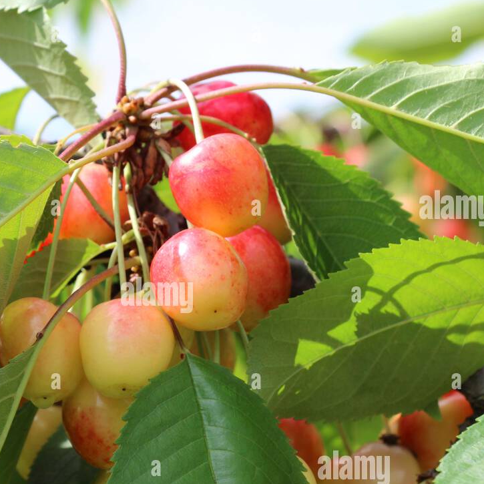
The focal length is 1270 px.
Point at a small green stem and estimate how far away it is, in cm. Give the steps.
Position in the image: (56, 237)
Edge pixels: (43, 298), (73, 171)
Size in pixels = √((73 − 43)² + (298 − 171)²) = 130 px
Physical size ≈ 2.7 cm
Distance = focal length × physical size / size in pixels = 1270 × 2.7 / 130 = 26.4 cm
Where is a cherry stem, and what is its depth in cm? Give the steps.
Position in the image: (229, 70)
Edge pixels: (148, 94), (301, 68)
Size in pixels = √((301 − 148)² + (94 − 68)²) = 155 px
Physical size ≈ 3.4 cm
Distance = focal length × physical size / size in pixels = 1270 × 3.4 / 155 = 27.9 cm
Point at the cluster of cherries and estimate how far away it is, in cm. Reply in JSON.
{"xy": [145, 332], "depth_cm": 24.0}
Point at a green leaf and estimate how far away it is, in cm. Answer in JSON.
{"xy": [393, 329], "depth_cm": 26.3}
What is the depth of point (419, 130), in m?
0.26
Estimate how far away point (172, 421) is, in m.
0.24
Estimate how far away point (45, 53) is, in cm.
30.2
